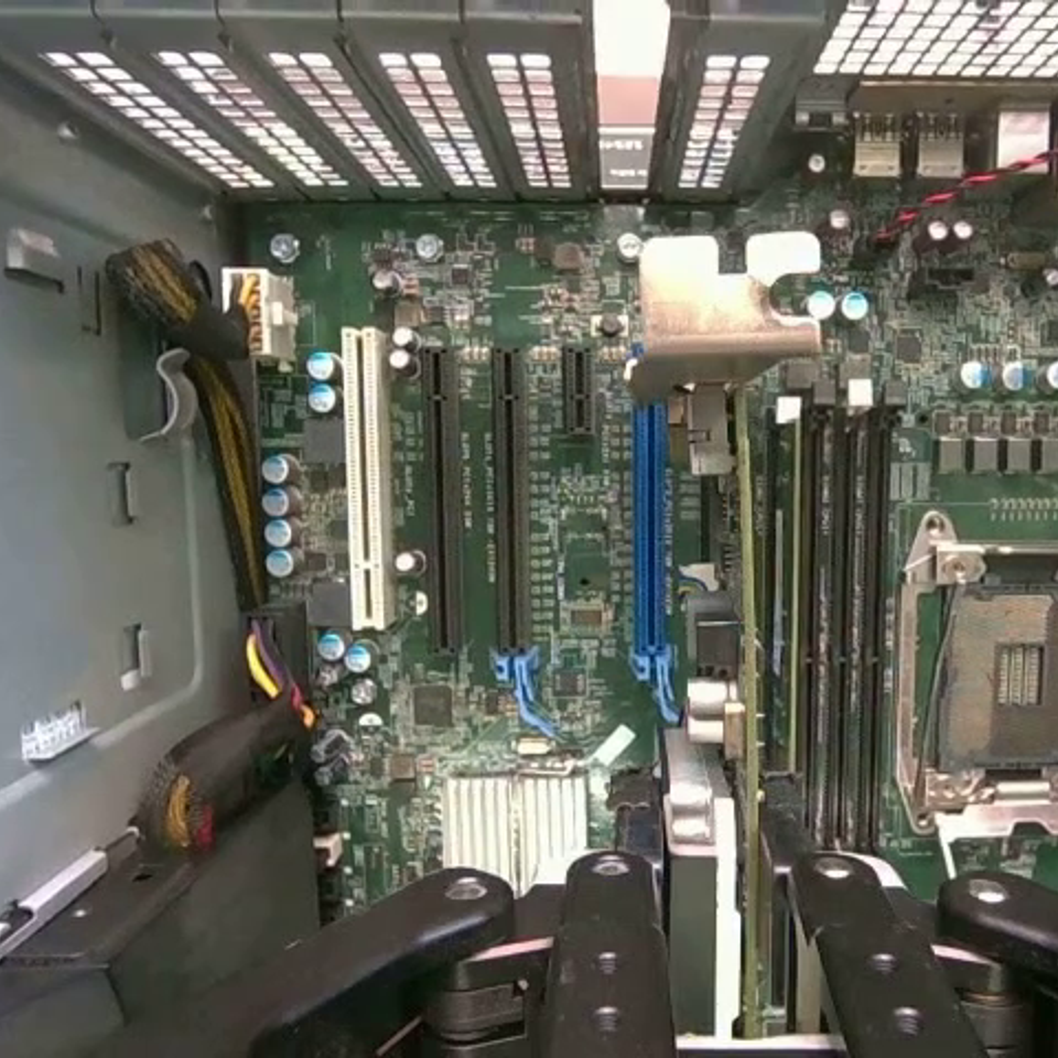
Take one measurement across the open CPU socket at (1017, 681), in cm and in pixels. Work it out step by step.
Real size ~ 8.6 cm
Edges: (1015, 821), (1019, 543)
Size in the image = sqrt((1019 - 1015)**2 + (821 - 543)**2) = 278 px
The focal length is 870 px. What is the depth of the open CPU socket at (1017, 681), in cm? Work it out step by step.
Distance from the camera = focal length * real size / size in the image = 870 * 8.6 / 278 = 26.9 cm
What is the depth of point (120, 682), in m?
0.198
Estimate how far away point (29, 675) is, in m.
0.168
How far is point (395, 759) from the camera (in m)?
0.264
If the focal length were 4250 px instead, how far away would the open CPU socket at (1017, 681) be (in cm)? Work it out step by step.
Distance from the camera = focal length * real size / size in the image = 4250 * 8.6 / 278 = 131.5 cm
